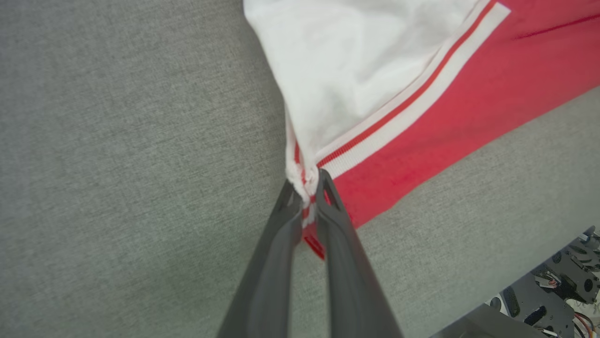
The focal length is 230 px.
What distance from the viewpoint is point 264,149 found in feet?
0.389

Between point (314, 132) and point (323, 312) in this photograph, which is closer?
point (314, 132)

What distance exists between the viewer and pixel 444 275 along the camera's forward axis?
14.2cm

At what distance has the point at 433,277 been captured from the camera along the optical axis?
0.462 feet

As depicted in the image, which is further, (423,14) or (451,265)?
(451,265)

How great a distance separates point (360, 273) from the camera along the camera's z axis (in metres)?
0.061

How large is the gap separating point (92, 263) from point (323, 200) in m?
0.119

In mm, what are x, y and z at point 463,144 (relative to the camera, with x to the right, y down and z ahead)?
(99, -10, 135)

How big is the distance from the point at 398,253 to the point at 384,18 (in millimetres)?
130

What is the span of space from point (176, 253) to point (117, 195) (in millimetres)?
41

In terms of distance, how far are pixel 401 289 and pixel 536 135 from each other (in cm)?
13.9

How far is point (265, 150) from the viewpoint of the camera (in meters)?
0.119

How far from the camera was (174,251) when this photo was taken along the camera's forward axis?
11.3 centimetres

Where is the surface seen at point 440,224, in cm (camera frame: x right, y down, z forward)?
(8.7, 3.9, 13.8)

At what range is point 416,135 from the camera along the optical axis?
0.124m

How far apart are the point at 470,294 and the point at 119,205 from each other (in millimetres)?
219

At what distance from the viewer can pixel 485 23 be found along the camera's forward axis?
128 millimetres

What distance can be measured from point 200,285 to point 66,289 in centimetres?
6.5

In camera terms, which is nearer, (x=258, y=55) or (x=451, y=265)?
(x=258, y=55)

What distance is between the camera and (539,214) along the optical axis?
0.154 m

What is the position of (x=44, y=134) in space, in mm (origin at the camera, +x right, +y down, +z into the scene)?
(-124, -12, 104)
